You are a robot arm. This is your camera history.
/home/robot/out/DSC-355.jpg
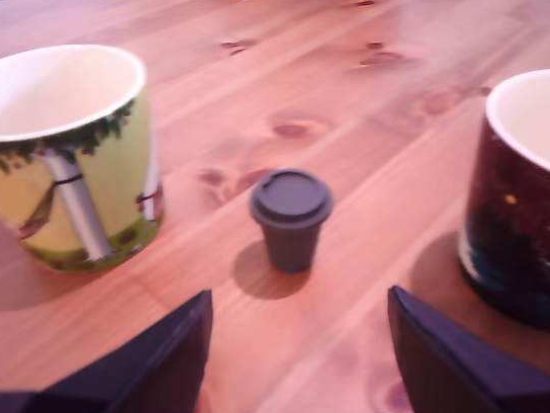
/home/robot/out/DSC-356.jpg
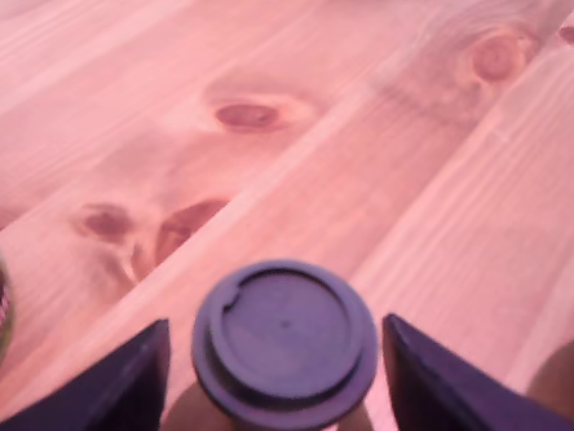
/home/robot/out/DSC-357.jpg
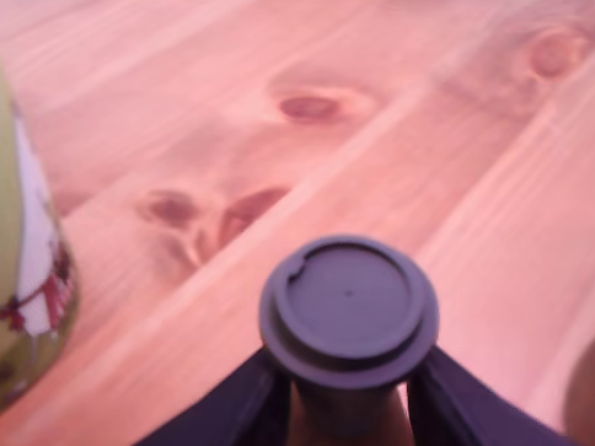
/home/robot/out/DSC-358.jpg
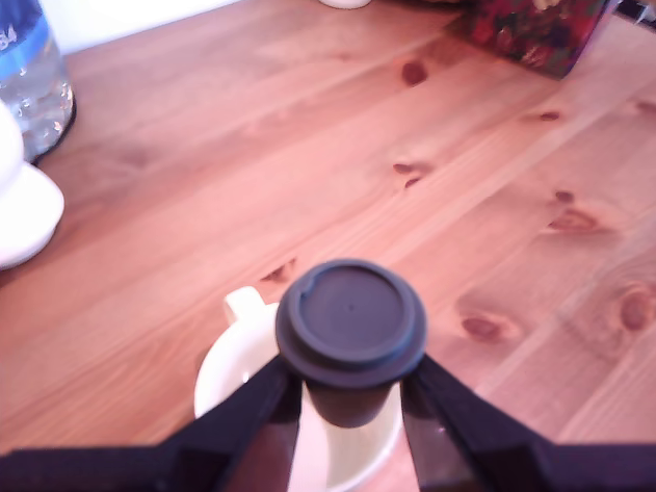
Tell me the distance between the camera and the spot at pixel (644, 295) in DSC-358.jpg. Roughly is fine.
about 321 millimeters

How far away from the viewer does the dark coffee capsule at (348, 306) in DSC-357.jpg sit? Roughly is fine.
about 109 millimeters

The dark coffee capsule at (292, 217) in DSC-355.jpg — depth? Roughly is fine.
about 185 millimeters

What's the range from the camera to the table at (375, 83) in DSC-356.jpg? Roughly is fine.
about 230 millimeters

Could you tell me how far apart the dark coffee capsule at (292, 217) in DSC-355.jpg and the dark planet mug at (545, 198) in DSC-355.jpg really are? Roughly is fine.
about 89 millimeters

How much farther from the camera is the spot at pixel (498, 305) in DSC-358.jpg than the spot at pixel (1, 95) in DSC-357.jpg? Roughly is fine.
203 millimeters

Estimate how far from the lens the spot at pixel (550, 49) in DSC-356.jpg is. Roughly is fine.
about 251 millimeters

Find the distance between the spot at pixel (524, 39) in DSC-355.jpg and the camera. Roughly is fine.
about 395 millimeters

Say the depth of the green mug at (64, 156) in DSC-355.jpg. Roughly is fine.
about 171 millimeters

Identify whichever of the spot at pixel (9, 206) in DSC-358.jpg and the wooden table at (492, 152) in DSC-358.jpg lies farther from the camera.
the wooden table at (492, 152) in DSC-358.jpg

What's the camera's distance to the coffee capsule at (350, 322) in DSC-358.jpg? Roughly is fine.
about 108 millimeters

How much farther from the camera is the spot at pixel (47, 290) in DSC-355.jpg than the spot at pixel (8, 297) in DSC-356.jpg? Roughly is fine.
64 millimeters

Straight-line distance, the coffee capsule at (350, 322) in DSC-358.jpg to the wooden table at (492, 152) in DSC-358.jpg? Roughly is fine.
about 341 millimeters

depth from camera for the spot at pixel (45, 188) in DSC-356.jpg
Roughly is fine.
about 185 millimeters

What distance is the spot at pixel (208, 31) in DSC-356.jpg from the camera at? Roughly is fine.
about 249 millimeters

